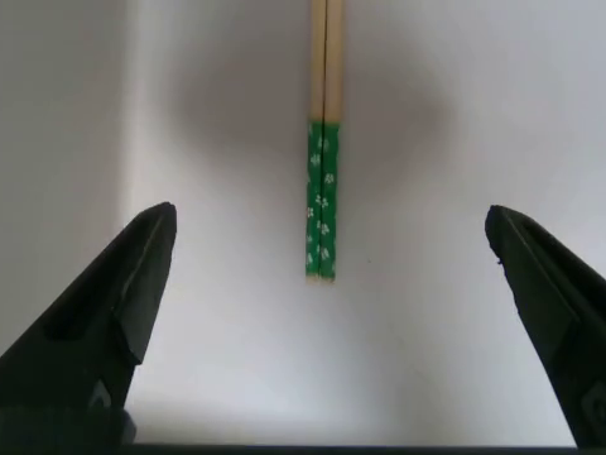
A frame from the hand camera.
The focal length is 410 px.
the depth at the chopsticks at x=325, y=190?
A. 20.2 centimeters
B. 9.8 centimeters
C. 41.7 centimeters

A.

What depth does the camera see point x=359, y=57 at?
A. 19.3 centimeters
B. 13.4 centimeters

A.

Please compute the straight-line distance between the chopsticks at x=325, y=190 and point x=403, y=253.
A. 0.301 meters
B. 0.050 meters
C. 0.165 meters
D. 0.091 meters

B.

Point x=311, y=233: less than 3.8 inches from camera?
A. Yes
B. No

B.

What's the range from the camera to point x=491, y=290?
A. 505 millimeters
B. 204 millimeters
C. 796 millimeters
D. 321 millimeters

B.

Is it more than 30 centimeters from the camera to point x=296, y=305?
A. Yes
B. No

B.

